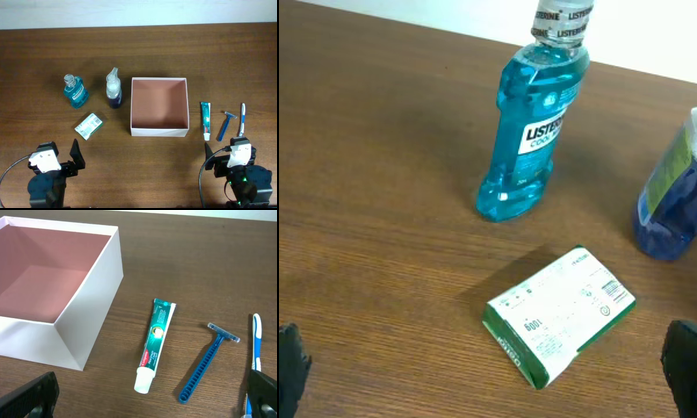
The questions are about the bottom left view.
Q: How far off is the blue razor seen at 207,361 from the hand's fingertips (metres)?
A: It measures 0.157 m.
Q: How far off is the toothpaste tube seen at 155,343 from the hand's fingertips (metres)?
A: It measures 0.139 m.
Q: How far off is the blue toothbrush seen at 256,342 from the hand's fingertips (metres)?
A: It measures 0.207 m.
